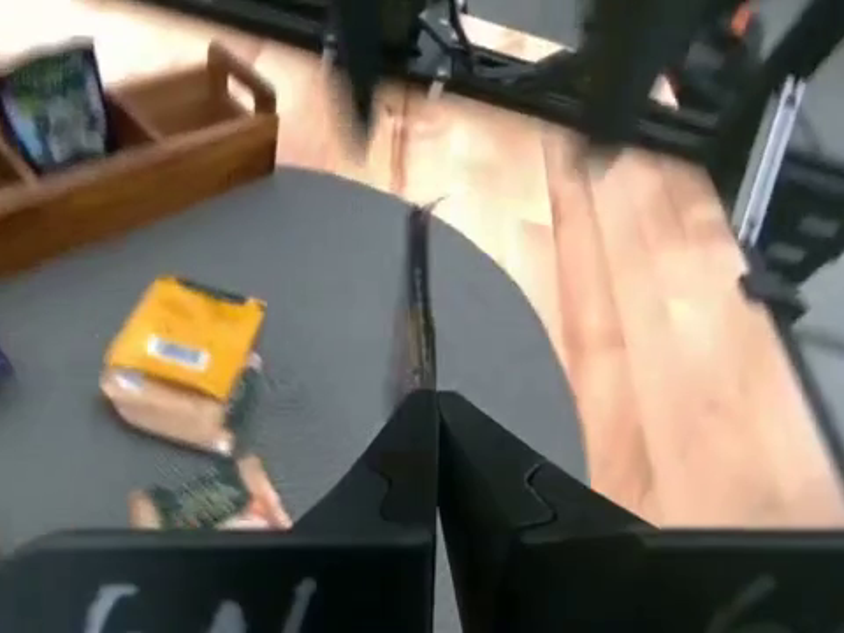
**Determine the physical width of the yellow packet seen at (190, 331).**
6.7 centimetres.

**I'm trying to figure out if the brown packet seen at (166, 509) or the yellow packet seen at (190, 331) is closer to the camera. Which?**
The brown packet.

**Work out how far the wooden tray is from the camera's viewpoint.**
35.4 centimetres.

